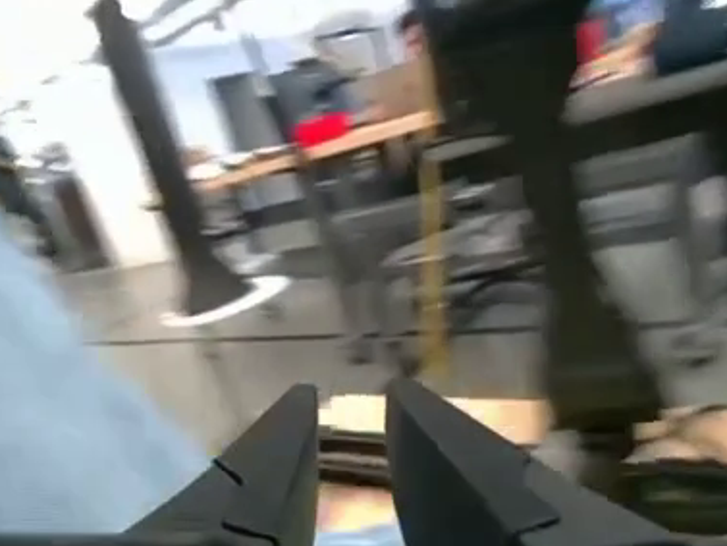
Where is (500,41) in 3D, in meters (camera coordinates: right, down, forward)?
(0.075, -0.129, 0.363)

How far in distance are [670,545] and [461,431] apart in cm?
4.3

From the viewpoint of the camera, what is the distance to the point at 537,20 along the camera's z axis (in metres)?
0.356

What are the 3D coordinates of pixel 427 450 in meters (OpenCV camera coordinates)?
(0.008, 0.024, 0.083)

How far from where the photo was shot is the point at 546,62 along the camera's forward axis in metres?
0.366

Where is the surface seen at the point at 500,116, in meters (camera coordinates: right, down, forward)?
(0.080, -0.092, 0.384)

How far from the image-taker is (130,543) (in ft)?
0.106

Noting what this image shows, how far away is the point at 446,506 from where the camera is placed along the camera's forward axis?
77mm

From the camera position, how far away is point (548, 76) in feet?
1.210

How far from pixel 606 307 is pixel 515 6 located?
0.199 m

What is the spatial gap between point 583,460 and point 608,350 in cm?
10.1

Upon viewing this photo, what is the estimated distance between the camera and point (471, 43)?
36.6 centimetres

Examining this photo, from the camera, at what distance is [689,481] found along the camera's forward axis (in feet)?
1.508

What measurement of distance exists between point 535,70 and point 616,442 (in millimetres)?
282

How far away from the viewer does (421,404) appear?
0.308 ft

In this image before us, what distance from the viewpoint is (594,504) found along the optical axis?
6.5cm
